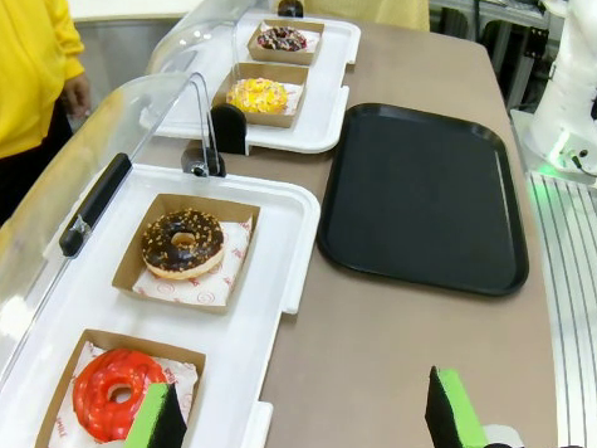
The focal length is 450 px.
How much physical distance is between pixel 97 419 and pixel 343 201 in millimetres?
392

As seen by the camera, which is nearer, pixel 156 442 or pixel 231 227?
pixel 156 442

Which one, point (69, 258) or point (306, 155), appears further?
point (306, 155)

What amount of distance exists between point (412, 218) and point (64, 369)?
0.447 meters

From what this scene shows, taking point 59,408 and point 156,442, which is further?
point 59,408

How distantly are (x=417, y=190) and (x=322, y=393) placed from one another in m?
0.319

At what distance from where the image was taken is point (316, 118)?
0.708m

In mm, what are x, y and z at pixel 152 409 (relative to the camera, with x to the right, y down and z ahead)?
(-41, 51, 115)

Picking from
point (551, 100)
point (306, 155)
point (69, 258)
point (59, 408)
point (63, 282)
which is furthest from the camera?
point (551, 100)

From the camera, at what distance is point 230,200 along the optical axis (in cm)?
56.7

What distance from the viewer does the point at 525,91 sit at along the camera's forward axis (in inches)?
81.25

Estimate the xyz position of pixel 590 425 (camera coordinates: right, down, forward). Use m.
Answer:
(0.416, 0.271, 0.502)

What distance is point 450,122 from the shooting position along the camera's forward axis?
0.714m

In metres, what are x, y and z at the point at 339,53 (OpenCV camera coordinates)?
(0.083, -0.336, 0.852)

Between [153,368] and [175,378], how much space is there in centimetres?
2.6

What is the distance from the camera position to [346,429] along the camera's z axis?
39.0cm

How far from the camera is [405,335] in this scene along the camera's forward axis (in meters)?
0.461

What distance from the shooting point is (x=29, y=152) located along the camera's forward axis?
0.716 metres

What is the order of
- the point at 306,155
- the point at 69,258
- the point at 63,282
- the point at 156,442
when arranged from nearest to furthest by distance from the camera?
the point at 156,442 → the point at 69,258 → the point at 63,282 → the point at 306,155

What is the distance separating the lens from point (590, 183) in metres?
0.838

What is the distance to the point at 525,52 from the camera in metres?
1.897

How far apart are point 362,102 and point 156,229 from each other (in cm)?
42.9

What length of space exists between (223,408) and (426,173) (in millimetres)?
429
